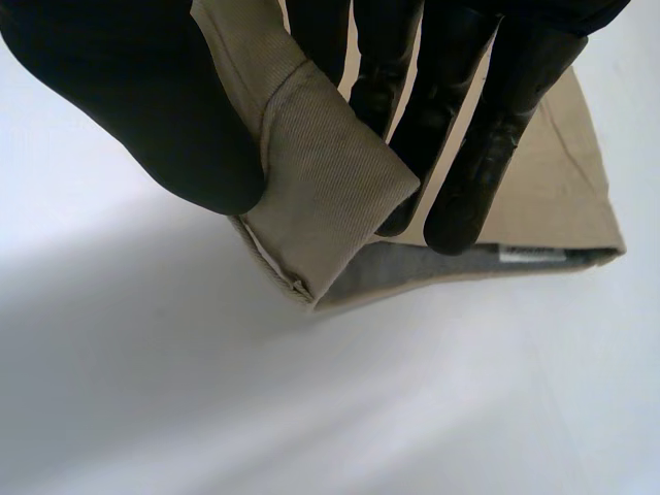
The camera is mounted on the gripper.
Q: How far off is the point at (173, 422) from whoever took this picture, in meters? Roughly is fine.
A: 0.25 meters
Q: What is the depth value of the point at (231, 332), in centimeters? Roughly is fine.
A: 26 centimeters
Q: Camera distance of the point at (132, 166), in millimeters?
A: 264 millimeters
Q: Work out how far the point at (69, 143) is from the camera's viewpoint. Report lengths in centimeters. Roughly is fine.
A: 26 centimeters
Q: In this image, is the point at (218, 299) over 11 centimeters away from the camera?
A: yep
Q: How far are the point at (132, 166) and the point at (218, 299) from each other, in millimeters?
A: 103 millimeters
